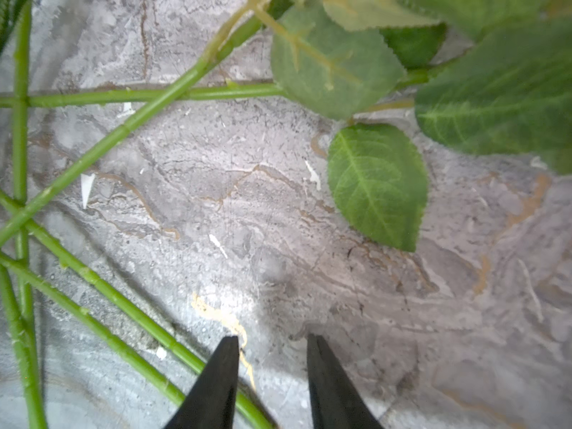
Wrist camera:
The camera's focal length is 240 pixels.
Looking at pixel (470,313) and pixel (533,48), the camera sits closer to pixel (533,48).
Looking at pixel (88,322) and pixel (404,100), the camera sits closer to pixel (404,100).
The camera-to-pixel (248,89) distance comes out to 10 centimetres.
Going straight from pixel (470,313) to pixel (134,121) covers 17 centimetres.
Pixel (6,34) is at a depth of 10 centimetres.
